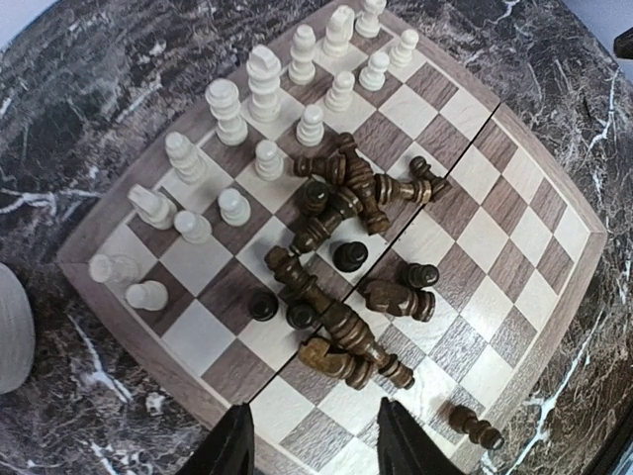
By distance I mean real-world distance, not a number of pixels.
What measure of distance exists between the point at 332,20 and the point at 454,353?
8.12 inches

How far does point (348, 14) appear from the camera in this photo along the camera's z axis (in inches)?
6.56

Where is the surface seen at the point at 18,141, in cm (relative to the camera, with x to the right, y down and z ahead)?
(-23.9, -8.1, 20.1)

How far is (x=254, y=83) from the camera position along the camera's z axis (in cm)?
15.4

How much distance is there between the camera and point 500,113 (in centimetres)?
20.5

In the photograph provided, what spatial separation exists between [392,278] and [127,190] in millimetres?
160

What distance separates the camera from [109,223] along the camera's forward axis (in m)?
0.175

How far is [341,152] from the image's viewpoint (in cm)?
18.1

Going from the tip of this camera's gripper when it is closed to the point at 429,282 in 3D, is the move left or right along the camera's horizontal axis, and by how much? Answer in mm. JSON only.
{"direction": "right", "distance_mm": 56}

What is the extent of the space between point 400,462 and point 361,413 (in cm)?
11.0

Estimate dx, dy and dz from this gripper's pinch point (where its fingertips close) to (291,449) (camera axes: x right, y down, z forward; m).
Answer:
(-0.012, 0.062, 0.070)

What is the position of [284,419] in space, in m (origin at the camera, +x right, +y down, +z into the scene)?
(-0.013, 0.097, 0.165)

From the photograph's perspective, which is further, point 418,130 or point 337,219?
point 418,130

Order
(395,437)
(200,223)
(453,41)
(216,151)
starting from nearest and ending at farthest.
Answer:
(395,437)
(200,223)
(216,151)
(453,41)

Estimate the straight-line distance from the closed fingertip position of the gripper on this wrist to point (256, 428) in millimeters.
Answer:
91

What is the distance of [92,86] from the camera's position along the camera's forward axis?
0.696 feet

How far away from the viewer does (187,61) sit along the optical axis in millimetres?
220

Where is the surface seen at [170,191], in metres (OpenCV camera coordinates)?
(-0.078, -0.027, 0.180)

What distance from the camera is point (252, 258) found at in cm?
17.8

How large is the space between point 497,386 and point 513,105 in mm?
223

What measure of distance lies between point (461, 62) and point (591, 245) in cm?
18.2

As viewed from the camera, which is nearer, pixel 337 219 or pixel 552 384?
pixel 337 219

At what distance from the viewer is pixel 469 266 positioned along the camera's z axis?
186 millimetres

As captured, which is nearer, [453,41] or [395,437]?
[395,437]

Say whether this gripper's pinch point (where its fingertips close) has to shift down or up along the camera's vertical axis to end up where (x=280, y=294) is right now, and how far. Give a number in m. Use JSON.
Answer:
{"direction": "up", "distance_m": 0.025}

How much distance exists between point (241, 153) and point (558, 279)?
0.225 m

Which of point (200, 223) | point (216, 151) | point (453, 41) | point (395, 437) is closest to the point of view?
point (395, 437)
